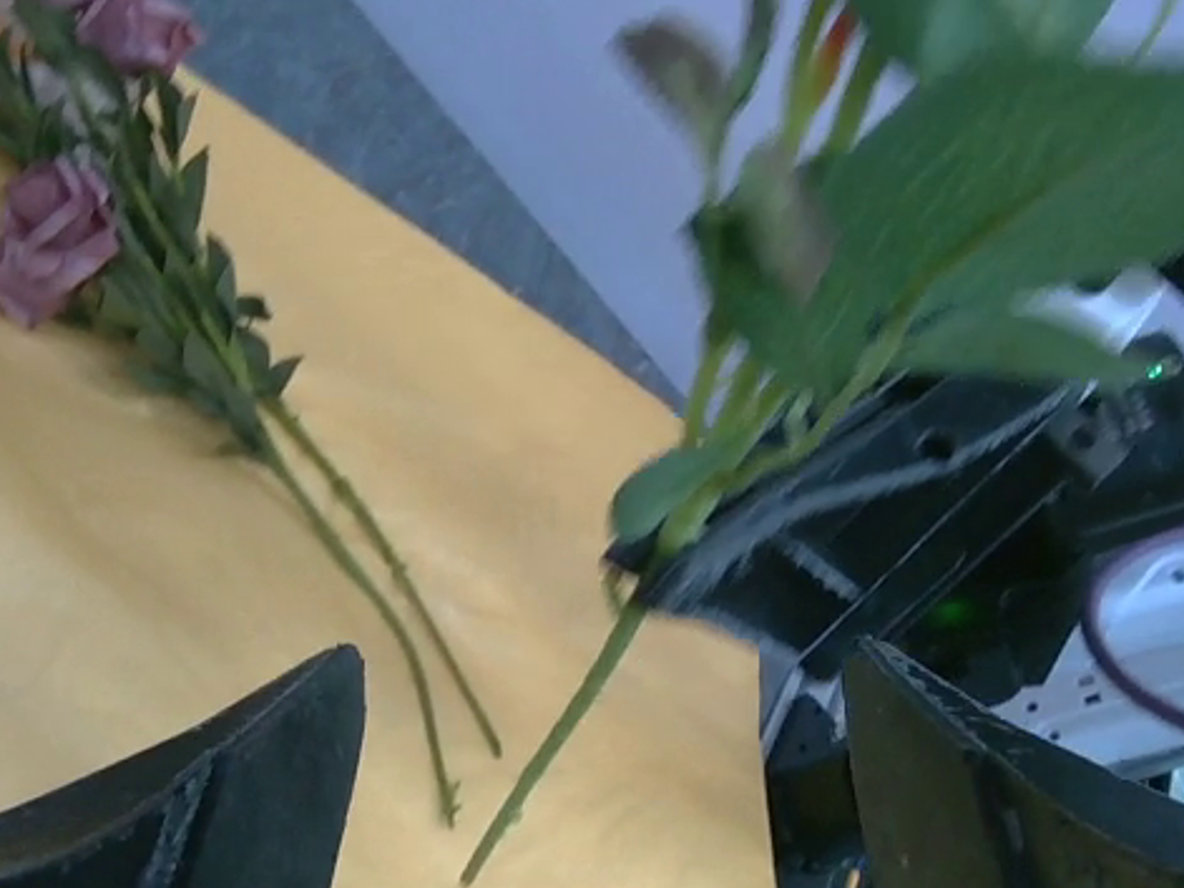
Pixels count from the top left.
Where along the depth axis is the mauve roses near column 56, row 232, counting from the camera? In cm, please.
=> 40.5 centimeters
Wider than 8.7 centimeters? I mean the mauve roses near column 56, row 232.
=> No
